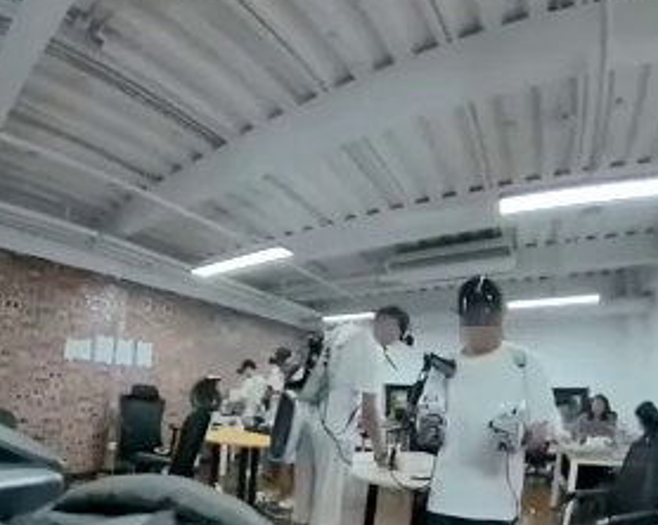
Which one is closer to the lens, the point at (107, 150) or the point at (150, 320), in this image? Answer in JSON. Answer: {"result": "point at (107, 150)"}
Which one is closer to the lens, the point at (280, 497) or the point at (214, 284), in this image? Answer in JSON. Answer: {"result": "point at (280, 497)"}
Checking: how far is the point at (72, 325) from my camera right now? Use feet. Answer in JSON. Answer: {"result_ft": 9.7}
How far does the camera sit from the point at (145, 448)? Use feet. Answer in JSON. Answer: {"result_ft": 9.3}
depth from camera for the point at (107, 381)
Use feet. Answer in JSON. Answer: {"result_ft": 10.4}
